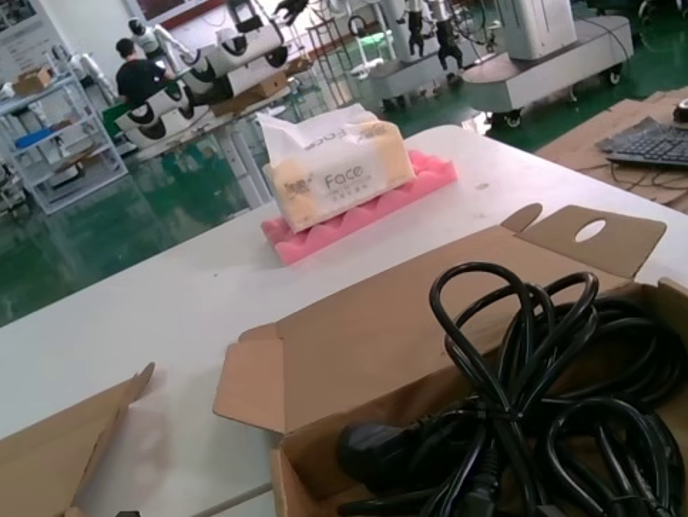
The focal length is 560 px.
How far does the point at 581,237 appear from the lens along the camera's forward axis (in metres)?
0.429

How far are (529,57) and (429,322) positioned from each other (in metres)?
2.548

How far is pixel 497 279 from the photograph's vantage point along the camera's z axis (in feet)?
1.387

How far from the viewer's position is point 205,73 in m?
1.807

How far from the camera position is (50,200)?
543.5 cm

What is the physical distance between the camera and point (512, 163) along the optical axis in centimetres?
67.3

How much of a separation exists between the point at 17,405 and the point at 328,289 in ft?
1.257

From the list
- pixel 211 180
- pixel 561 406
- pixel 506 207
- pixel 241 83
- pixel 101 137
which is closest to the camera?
pixel 561 406

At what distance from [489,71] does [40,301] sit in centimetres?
284.6

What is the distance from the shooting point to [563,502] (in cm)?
27.6

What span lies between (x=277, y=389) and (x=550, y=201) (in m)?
0.332

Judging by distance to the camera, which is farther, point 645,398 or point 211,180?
point 211,180

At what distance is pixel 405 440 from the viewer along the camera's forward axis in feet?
0.976

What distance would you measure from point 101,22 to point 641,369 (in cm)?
668.5

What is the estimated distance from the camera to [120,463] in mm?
441

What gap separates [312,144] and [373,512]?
456 mm

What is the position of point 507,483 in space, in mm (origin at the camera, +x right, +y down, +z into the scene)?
(85, 117, 285)

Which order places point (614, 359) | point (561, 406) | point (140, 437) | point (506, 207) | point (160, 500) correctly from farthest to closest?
point (506, 207), point (140, 437), point (160, 500), point (614, 359), point (561, 406)

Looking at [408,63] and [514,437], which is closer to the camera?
[514,437]

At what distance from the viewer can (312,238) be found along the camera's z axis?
0.649 m

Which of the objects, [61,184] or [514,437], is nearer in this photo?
[514,437]

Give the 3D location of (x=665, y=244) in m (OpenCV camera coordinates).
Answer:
(0.243, -0.010, 0.432)

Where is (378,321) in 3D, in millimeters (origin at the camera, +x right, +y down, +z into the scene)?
(26, 50, 439)
